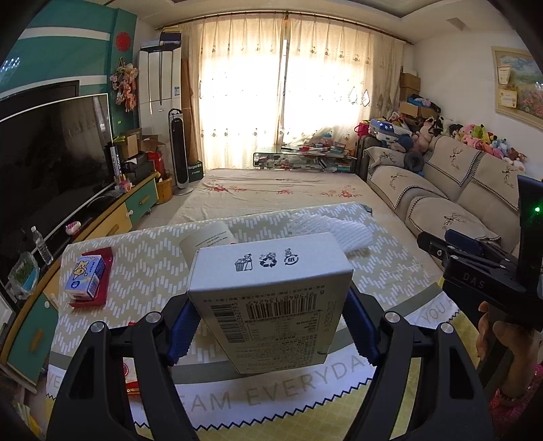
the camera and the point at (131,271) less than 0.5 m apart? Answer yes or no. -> yes
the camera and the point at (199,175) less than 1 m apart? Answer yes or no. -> no
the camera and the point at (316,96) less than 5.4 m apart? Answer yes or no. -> yes
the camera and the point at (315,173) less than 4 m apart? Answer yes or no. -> yes
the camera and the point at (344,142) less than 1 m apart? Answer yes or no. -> no
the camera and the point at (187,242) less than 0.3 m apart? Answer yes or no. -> yes
